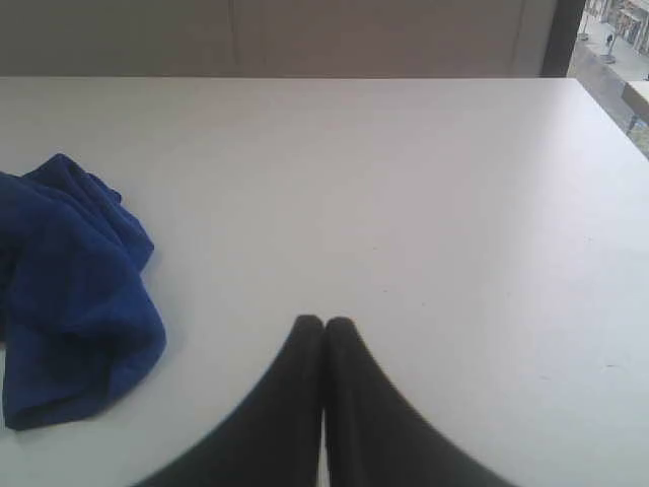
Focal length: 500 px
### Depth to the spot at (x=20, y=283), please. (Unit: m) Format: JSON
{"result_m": 0.31}

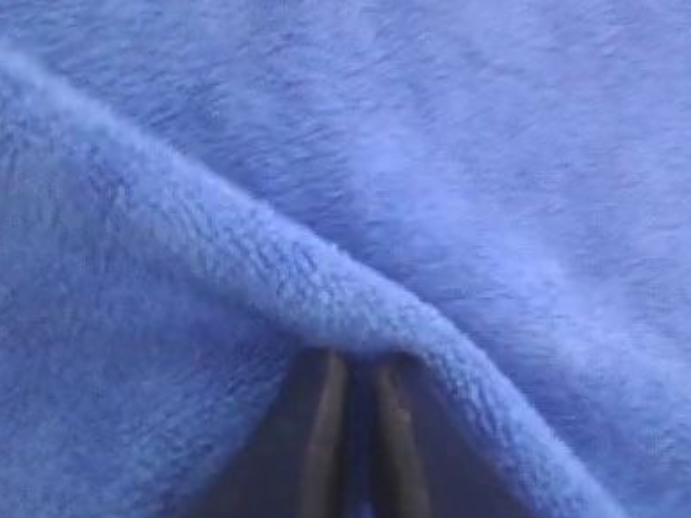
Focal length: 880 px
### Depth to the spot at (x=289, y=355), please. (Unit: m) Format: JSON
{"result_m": 0.12}

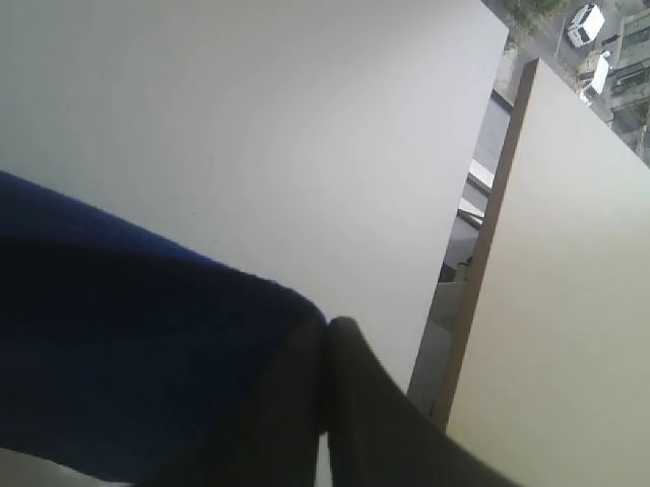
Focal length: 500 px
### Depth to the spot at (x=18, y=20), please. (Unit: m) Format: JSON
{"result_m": 0.35}

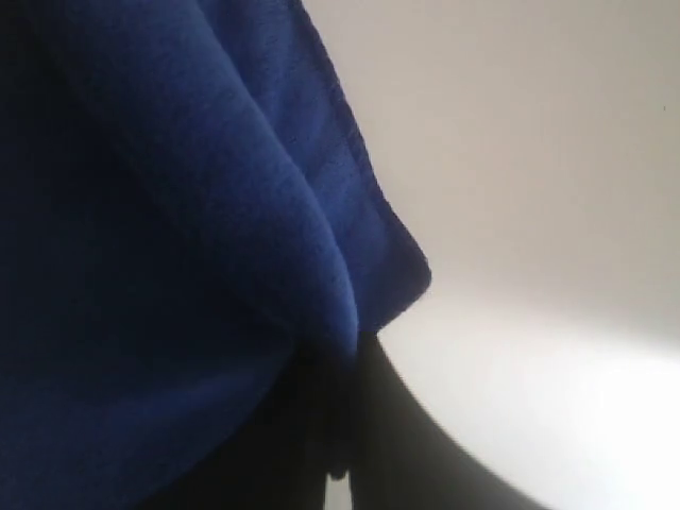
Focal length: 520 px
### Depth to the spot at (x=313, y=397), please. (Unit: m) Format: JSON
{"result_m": 0.09}

